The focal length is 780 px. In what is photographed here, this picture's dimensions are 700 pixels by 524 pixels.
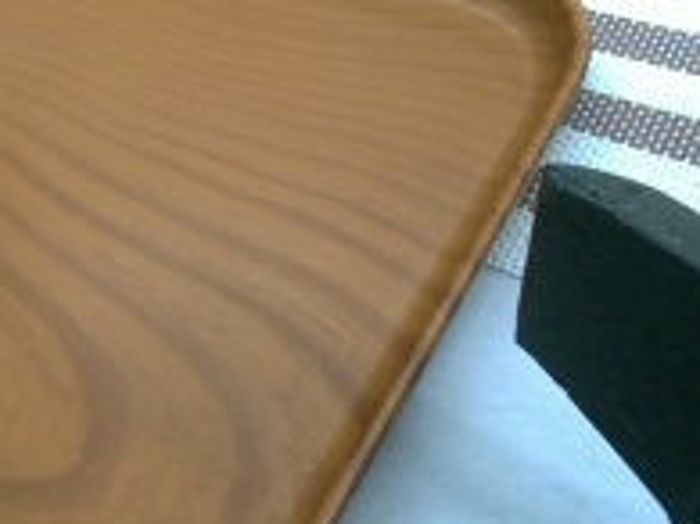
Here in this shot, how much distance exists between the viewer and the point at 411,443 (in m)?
0.143

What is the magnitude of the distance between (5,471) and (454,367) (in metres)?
0.087

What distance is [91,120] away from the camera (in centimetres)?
18.4

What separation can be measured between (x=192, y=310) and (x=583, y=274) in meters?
0.081

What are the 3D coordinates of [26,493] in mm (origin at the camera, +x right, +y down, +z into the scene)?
(-60, 44, 139)

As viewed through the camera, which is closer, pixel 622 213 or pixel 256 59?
pixel 622 213

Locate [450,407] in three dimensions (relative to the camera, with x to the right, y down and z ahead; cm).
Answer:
(1.7, 2.6, 14.6)

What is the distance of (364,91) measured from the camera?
0.180 meters

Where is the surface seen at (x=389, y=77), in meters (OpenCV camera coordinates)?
(0.008, -0.042, 0.181)

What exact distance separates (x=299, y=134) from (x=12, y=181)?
2.75 inches

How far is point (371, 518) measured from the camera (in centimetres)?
13.7

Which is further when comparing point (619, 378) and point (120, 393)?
point (120, 393)

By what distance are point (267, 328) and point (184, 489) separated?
34 mm

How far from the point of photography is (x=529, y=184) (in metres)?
0.165

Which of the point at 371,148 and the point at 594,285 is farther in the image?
the point at 371,148

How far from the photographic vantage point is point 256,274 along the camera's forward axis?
159 mm

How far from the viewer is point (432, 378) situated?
0.489ft

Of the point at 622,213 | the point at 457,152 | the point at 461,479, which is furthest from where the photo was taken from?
the point at 457,152

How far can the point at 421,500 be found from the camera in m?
0.138

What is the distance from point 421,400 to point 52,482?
70 mm

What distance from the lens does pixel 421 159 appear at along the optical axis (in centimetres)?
16.9

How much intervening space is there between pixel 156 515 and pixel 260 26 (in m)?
0.119

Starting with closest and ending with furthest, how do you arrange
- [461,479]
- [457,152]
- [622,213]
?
1. [622,213]
2. [461,479]
3. [457,152]
